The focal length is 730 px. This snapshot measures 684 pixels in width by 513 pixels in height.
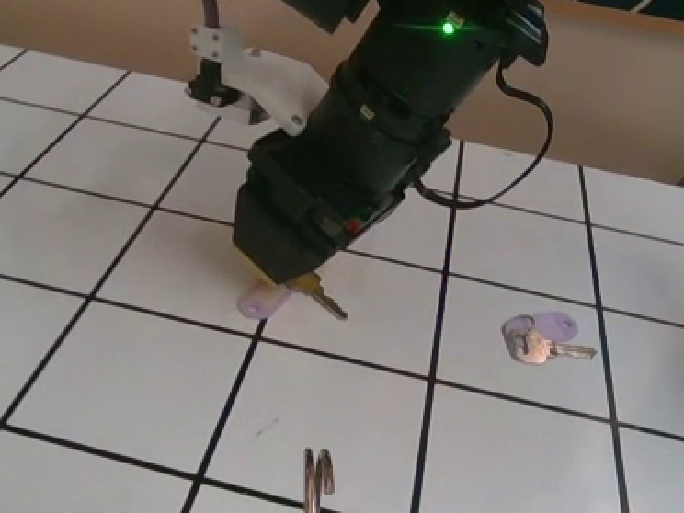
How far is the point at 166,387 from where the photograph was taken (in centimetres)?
36.7

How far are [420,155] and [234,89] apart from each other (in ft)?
0.344

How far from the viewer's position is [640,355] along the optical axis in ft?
1.448

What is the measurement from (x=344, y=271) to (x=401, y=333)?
6.3 centimetres

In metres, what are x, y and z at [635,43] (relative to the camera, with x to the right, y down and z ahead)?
(0.240, -0.174, 0.624)

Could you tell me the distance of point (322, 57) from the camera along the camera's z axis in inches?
26.55

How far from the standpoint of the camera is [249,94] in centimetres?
38.0

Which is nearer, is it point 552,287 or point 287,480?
point 287,480

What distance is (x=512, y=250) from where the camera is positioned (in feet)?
1.676

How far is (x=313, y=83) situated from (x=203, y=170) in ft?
0.577

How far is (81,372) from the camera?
367 millimetres

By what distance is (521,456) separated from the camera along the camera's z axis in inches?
14.38

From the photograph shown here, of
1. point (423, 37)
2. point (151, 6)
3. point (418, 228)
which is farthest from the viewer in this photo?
point (151, 6)

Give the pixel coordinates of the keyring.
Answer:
[313,493]

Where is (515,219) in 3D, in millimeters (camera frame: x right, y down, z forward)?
(127, -26, 545)

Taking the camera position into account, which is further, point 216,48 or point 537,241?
point 537,241

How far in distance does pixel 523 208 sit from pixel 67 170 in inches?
13.22

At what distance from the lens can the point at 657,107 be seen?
650 millimetres
